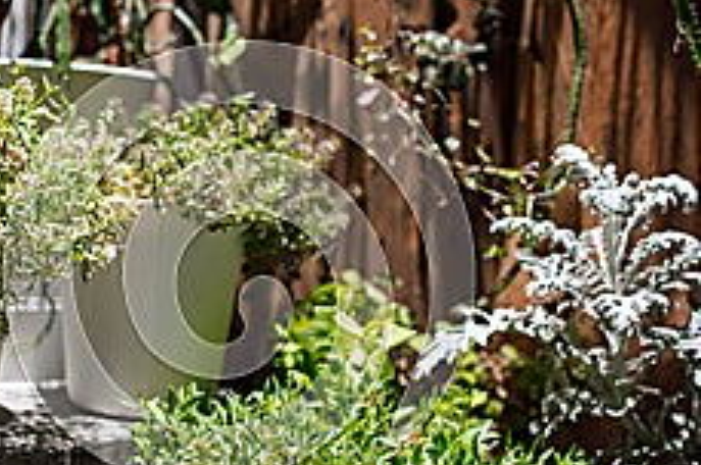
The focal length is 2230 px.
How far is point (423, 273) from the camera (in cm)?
191.5
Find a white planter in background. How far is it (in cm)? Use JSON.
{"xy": [151, 316], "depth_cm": 170.2}
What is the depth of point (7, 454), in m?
1.596
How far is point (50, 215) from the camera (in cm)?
158.4
